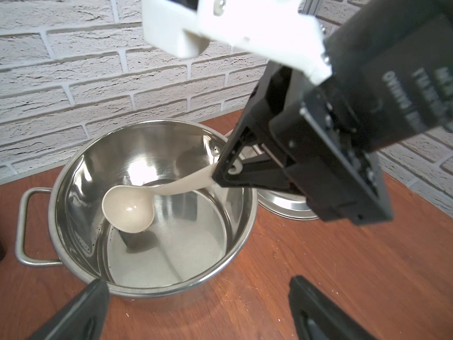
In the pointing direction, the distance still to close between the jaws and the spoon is 191 mm.
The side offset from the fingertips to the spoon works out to 115 mm left.
